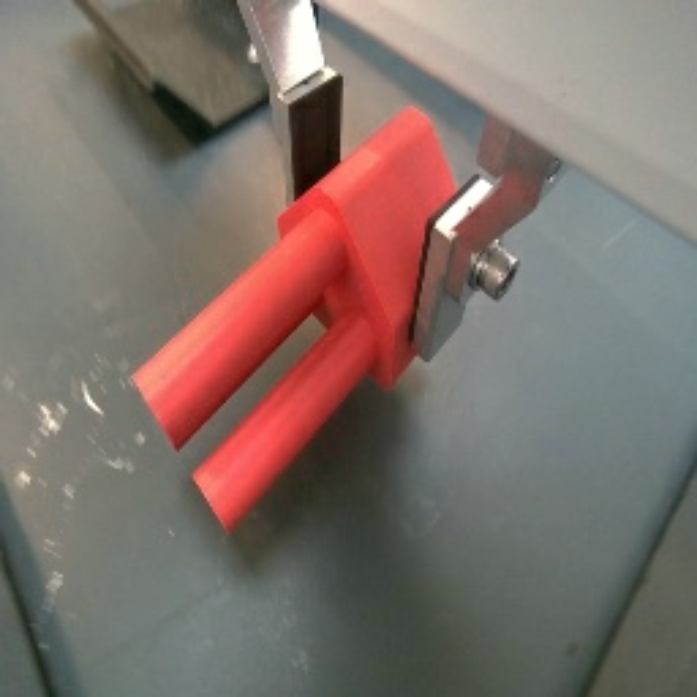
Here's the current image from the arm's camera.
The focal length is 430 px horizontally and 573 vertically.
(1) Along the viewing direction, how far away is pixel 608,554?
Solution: 0.154 m
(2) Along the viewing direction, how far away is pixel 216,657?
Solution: 0.134 m
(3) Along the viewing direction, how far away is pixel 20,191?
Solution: 0.214 m
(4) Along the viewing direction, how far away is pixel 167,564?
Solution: 0.144 m
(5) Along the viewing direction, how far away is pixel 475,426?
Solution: 0.173 m
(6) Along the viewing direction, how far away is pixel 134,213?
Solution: 0.212 m
